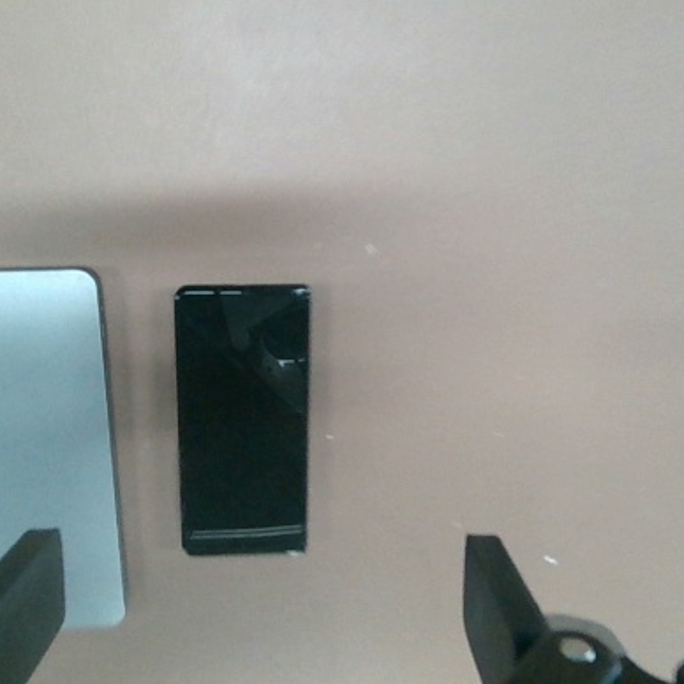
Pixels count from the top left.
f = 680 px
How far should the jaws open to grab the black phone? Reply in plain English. Just about 7.0 cm.
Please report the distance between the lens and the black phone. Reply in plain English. That's 36.4 cm.
